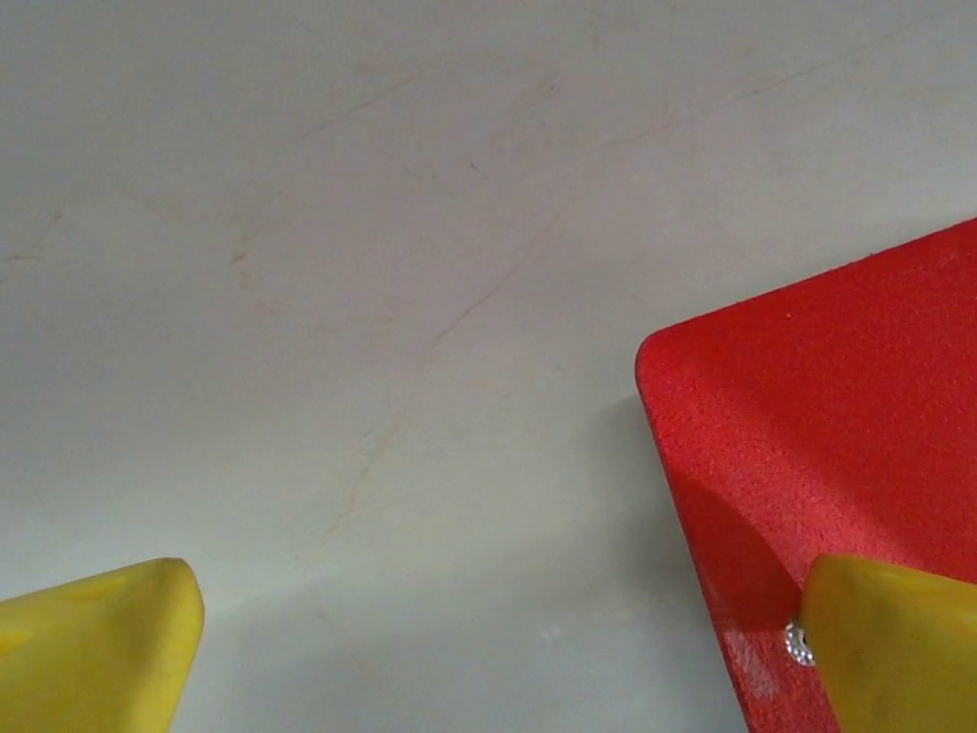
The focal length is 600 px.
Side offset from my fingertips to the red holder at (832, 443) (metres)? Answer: right by 0.059 m
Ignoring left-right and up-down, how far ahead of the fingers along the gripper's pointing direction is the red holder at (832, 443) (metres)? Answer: 0.020 m
